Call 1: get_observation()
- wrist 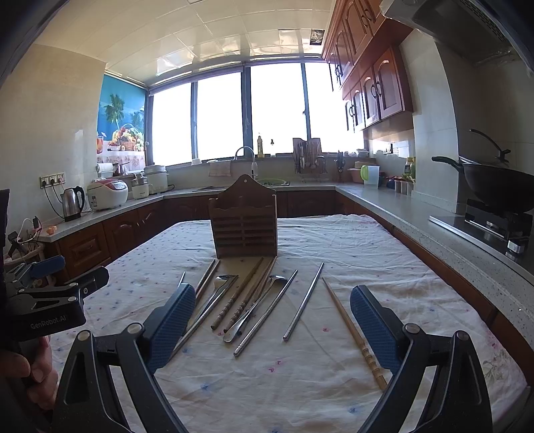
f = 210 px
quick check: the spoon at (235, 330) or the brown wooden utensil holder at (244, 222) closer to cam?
That's the spoon.

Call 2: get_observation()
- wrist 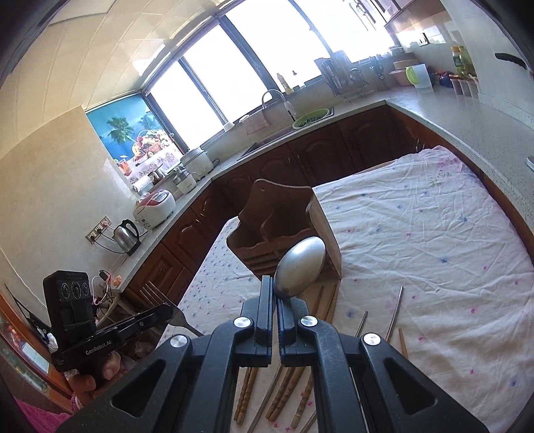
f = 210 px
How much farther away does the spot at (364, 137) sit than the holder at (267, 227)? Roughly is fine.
Approximately 799 millimetres.

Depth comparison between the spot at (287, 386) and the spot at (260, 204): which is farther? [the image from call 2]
It's the spot at (260, 204).

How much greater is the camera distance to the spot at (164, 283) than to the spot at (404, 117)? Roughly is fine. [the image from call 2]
391 millimetres.

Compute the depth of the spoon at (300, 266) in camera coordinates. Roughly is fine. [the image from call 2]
91 millimetres from the camera.

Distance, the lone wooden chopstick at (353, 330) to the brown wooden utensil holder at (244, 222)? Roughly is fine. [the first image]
approx 308 millimetres

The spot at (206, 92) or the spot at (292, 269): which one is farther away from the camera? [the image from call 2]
The spot at (206, 92) lies farther out.

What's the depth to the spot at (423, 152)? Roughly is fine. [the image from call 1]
Depth: 722 millimetres.

